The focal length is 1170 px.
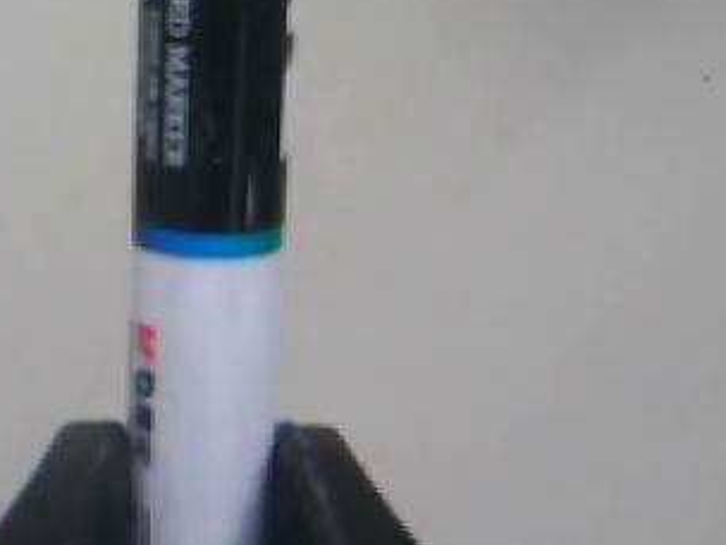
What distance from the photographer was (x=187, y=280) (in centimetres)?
10.6

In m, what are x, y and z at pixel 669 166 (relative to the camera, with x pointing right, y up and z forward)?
(0.056, 0.020, 0.229)

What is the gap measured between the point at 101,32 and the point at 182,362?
15.7 cm

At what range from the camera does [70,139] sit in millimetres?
260

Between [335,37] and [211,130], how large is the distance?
0.454 ft

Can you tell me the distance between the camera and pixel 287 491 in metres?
0.103

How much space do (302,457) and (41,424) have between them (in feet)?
0.665

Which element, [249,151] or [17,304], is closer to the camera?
[249,151]

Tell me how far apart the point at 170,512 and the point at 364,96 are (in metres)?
0.142

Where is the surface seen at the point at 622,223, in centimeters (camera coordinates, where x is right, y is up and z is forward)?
(4.9, 1.0, 23.6)

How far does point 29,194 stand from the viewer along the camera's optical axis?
26.9 centimetres

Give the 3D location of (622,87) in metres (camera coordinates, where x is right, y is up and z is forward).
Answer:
(0.047, 0.035, 0.226)

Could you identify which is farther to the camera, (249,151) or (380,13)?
(380,13)

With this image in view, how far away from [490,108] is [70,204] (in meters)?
0.100

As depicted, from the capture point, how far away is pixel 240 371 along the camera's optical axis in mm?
109

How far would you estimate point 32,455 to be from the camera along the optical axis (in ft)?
0.983

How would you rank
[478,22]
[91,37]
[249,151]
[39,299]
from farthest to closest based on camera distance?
[39,299] > [91,37] > [478,22] > [249,151]

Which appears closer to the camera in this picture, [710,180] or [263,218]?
[263,218]

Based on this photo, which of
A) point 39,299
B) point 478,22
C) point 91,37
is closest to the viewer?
point 478,22

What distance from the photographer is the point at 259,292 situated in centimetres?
10.9

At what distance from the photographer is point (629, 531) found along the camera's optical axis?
0.262 meters

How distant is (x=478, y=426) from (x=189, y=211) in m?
0.166

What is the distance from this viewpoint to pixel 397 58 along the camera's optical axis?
23.4 cm
